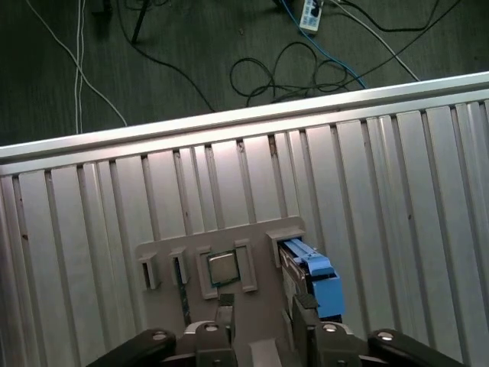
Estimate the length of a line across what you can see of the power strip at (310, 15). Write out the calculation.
Actual size ≈ 7.3 cm
Opposite edges: (302, 14), (320, 17)
Apparent size = sqrt((320 - 302)^2 + (17 - 14)^2) = 18 px
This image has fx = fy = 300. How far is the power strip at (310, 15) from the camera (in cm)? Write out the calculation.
Depth = focal length * actual size / apparent size = 300 * 7.3 / 18 = 121.7 cm
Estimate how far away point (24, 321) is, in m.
0.361
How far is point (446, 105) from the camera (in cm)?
38.5
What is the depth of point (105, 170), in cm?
36.9
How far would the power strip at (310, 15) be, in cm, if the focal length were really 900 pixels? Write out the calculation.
Depth = focal length * actual size / apparent size = 900 * 7.3 / 18 = 365.0 cm
